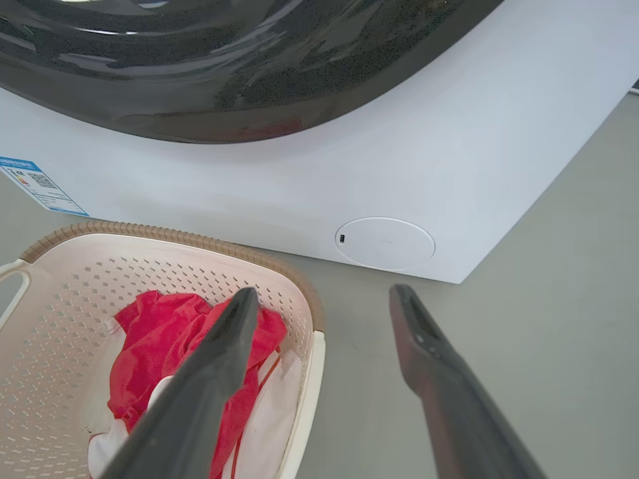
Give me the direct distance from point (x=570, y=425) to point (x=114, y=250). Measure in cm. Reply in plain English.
About 51.7 cm, straight-line.

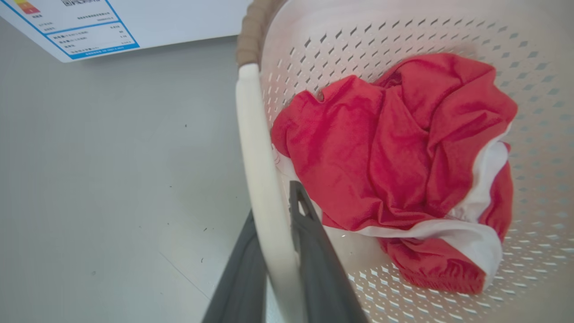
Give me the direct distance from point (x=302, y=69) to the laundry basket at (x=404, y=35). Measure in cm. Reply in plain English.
About 10.2 cm, straight-line.

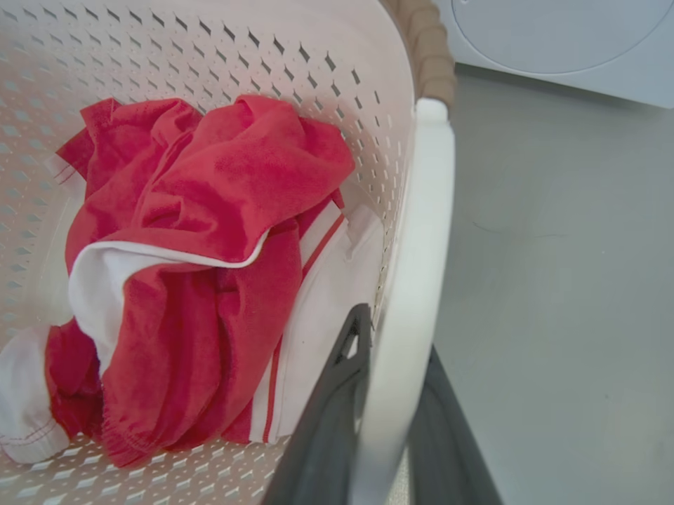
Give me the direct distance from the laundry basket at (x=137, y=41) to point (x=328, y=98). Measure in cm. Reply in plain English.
About 9.4 cm, straight-line.

